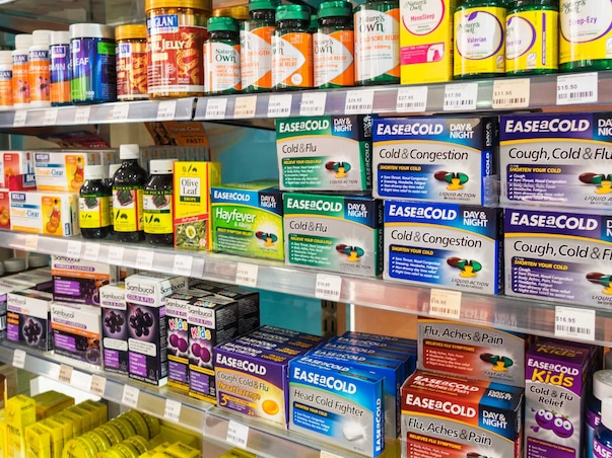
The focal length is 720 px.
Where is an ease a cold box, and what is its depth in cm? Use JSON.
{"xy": [434, 158], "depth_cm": 69.6}
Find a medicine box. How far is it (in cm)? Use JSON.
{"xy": [444, 245], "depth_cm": 69.3}
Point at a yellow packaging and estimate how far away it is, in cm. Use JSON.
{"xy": [427, 29], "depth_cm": 68.1}
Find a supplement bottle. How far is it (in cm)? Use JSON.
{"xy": [593, 10], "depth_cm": 60.8}
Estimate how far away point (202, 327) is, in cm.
86.5
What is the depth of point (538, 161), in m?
0.65
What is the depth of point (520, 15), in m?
0.63
